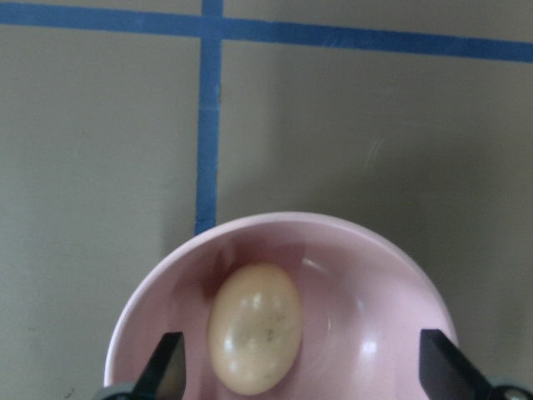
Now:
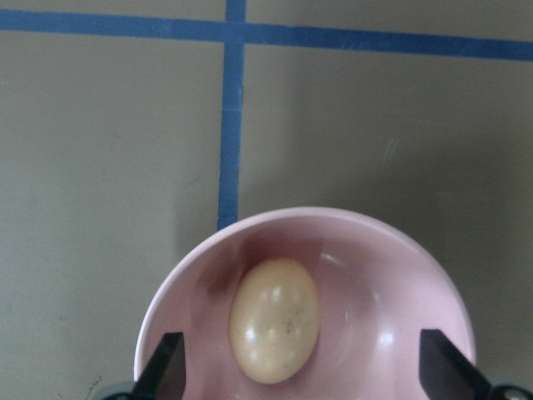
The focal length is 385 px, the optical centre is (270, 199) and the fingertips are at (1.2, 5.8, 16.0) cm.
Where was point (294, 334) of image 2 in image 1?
[275, 343]
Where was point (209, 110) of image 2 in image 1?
[185, 109]
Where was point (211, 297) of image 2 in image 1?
[189, 304]
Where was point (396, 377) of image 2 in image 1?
[380, 386]
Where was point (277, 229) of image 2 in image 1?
[258, 234]
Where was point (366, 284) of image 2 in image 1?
[349, 291]
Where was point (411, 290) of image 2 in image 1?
[395, 297]
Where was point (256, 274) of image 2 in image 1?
[236, 280]
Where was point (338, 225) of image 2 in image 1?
[322, 231]
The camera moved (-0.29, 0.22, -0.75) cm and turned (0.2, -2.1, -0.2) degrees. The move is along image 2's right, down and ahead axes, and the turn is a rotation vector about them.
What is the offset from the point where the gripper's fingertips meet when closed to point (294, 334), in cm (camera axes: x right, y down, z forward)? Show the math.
In image 1: (275, 343)
Lens distortion: small
With the camera's turn undone = (275, 343) rotated by (-0.2, 2.1, 0.2) degrees = (289, 345)
Shift in y = 345 − 334 = 11 px
Pixels from centre = 345 − 199 = 146 px
Depth = (focal length × move down − pixels from centre × move ahead) ÷ shift = (385 × 0.22 − 146 × (-0.75)) ÷ 11 = (84.7 − (-109.5)) ÷ 11 = 194.2 ÷ 11 = 17.7 cm
Right of the camera = (x − centre x) × depth ÷ focal length = (294 − 270) × 17.7 ÷ 385 = 1.1 cm
Down from the camera = (y − centre y) × depth ÷ focal length = (334 − 199) × 17.7 ÷ 385 = 6.2 cm
From the fingertips = (right, down, depth) − fingertips = (1.1, 6.2, 17.7) − (1.2, 5.8, 16.0) = (-0.1, 0.4, 1.7) cm
Between the fingers? no
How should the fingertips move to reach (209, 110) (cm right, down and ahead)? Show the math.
In image 1: (185, 109)
Lens distortion: small
With the camera's turn undone = (185, 109) rotated by (-0.2, 2.1, 0.2) degrees = (200, 111)
Shift in x = 200 − 209 = -9 px, too small to triangulate
Depth ≈ 19.2 cm
Right of the camera = (x − centre x) × depth ÷ focal length = (209 − 270) × 19.2 ÷ 385 = -3.0 cm
Down from the camera = (y − centre y) × depth ÷ focal length = (110 − 199) × 19.2 ÷ 385 = -4.4 cm
From the fingertips = (right, down, depth) − fingertips = (-3.0, -4.4, 19.2) − (1.2, 5.8, 16.0) = (-4.2, -10.2, 3.2) cm
Between the fingers? no
